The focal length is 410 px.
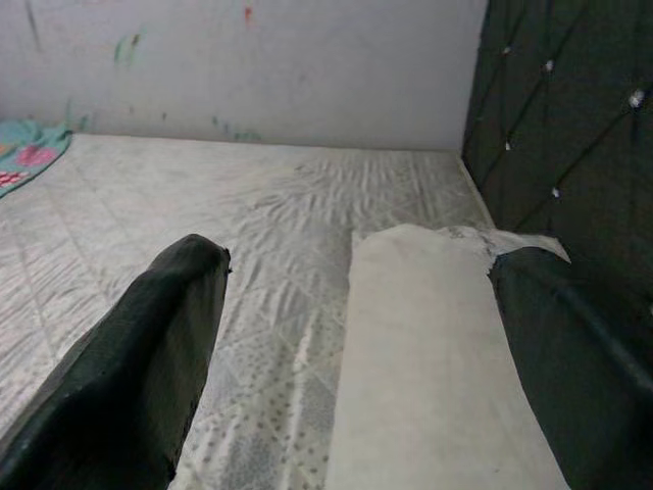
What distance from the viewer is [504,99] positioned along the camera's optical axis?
0.878 metres

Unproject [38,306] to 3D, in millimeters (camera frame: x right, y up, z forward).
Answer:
(-458, -104, 651)

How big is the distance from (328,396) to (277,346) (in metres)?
0.110

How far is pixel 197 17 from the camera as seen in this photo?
3.935ft

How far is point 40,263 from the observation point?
29.59 inches

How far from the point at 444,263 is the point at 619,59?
31.9 centimetres

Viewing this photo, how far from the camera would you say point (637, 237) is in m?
0.444

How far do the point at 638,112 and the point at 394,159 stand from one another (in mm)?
769

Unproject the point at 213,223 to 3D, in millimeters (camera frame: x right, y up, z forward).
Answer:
(-245, 38, 888)

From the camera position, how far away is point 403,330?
445 mm

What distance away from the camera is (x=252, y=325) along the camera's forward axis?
2.055 feet

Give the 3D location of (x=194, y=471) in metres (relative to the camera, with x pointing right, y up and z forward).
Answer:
(-0.142, -0.245, 0.439)

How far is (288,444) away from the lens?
1.537ft

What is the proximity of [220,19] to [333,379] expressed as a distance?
1.091 m

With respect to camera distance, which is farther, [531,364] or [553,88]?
[553,88]

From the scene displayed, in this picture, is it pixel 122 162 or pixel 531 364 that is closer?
pixel 531 364

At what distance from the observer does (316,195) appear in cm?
100.5

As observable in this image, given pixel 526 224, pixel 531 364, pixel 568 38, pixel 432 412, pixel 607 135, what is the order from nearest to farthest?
pixel 531 364 → pixel 432 412 → pixel 607 135 → pixel 568 38 → pixel 526 224

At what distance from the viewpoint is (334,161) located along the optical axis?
1191 mm

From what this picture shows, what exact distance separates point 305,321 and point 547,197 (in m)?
0.431

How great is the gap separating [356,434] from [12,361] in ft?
1.601

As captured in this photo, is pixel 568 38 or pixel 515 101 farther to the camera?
pixel 515 101

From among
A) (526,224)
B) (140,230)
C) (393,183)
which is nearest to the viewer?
(526,224)
